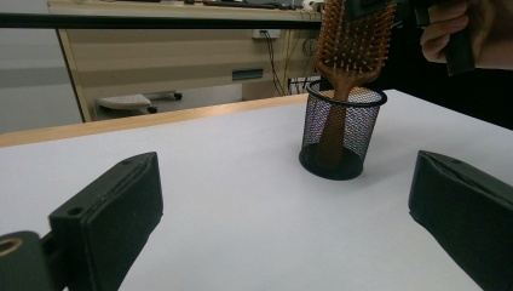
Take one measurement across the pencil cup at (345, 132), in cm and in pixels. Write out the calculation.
Physical size ~ 7.4 cm
Edges: (305, 126), (371, 137)
Size in pixels = sqrt((371 - 305)**2 + (137 - 126)**2) = 67 px
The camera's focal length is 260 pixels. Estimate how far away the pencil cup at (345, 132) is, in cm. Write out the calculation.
Depth = focal length * physical size / size in pixels = 260 * 7.4 / 67 = 28.7 cm
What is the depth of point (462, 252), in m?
0.073
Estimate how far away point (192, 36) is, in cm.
134.0
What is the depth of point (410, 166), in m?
0.348
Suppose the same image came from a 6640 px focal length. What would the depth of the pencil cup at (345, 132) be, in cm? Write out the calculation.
Depth = focal length * physical size / size in pixels = 6640 * 7.4 / 67 = 733.4 cm
